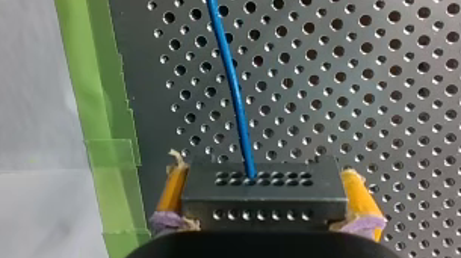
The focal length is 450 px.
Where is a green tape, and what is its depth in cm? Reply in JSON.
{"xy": [99, 95], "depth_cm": 34.3}
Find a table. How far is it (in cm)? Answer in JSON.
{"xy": [426, 73], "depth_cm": 32.3}
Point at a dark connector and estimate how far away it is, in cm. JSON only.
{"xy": [262, 198], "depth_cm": 10.6}
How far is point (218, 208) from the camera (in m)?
0.108
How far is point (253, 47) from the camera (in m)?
0.322
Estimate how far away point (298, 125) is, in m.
0.344
